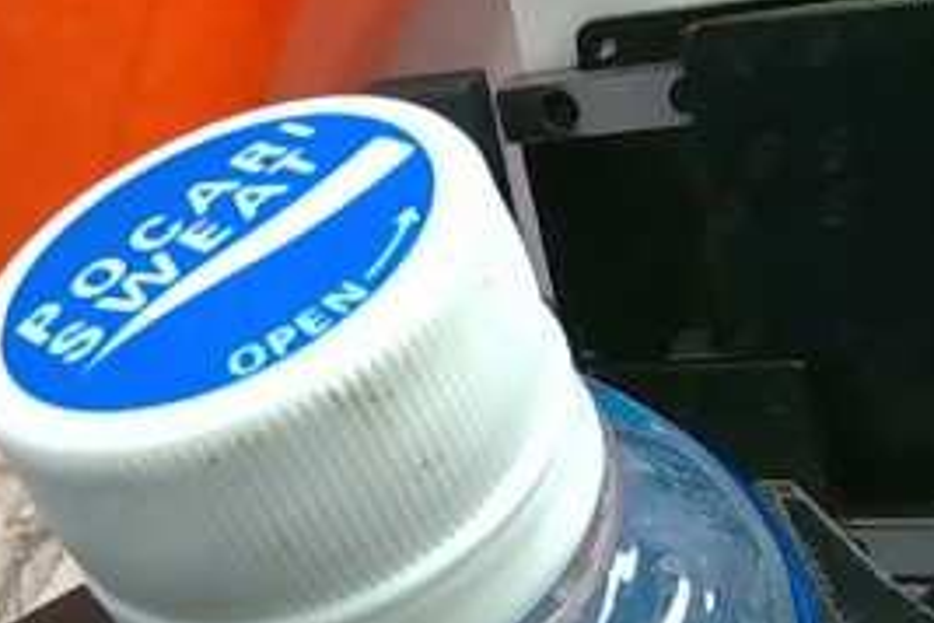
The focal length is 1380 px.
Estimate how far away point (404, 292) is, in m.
0.077
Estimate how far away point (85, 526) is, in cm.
7.7
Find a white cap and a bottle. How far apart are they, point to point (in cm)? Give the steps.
White cap: pixel (274, 379), depth ≈ 7.3 cm
Bottle: pixel (463, 617), depth ≈ 8.4 cm
Offset across the image ≈ 1.7 cm
Depth offset = 8.4 − 7.3 = 1.1 cm
Total distance = √(offset across the image² + depth offset²) = √(1.7² + 1.1²) = 2.0 cm
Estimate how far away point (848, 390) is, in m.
0.203
